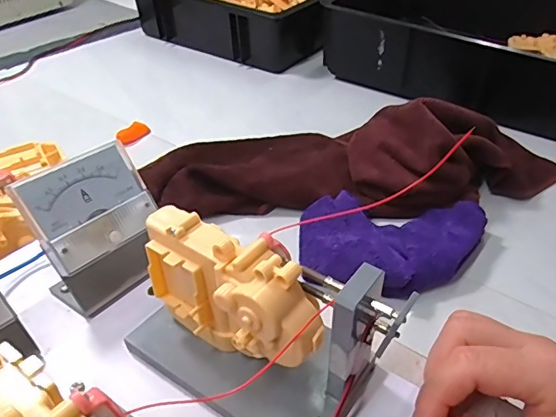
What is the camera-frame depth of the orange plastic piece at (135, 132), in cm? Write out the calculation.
Opposite edges: (119, 141), (146, 125)
Physical size parallel to the image plane ≈ 3.7 cm
Apparent size = √((146 − 119)² + (141 − 125)²) = 31 px
Focal length ≈ 470 px
Distance from the camera = focal length × physical size / apparent size = 470 × 3.7 / 31 = 56.1 cm
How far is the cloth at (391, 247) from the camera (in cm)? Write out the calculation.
Opposite edges: (299, 228), (479, 243)
Physical size parallel to the image plane ≈ 16.2 cm
Apparent size = √((479 − 299)² + (243 − 228)²) = 181 px
Distance from the camera = focal length × physical size / apparent size = 470 × 16.2 / 181 = 42.1 cm
